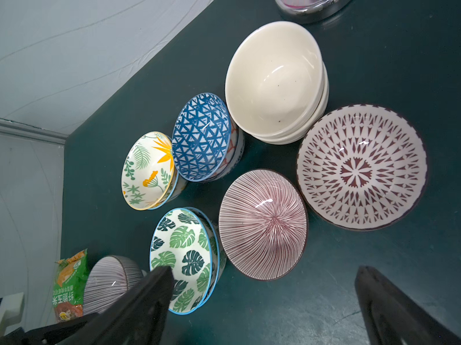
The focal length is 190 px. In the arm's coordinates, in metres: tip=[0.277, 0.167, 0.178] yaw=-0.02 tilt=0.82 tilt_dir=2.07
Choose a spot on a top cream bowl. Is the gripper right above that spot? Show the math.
Top cream bowl: pixel (274, 80)
Where the gripper would land: (321, 242)
Error right in the image: about -0.037 m
Error up in the image: about 0.189 m
Image right, in the arm's axes = (cos(yaw), sin(yaw)) = (cos(-0.02), sin(-0.02)) = (1.000, -0.020)
Image up, in the arm's axes = (-sin(yaw), cos(yaw)) = (0.020, 1.000)
Move = error right * image right + error up * image up = -0.037 * (1.000, -0.020) + 0.189 * (0.020, 1.000) = (-0.033, 0.190) m
New position = tip + move = (0.277, 0.167) + (-0.033, 0.190) = (0.244, 0.357) m
Distance to move = sqrt((-0.033)^2 + 0.190^2) = 0.193 m
Lined up (within 0.02 m)? 0.193 >= 0.02, so no
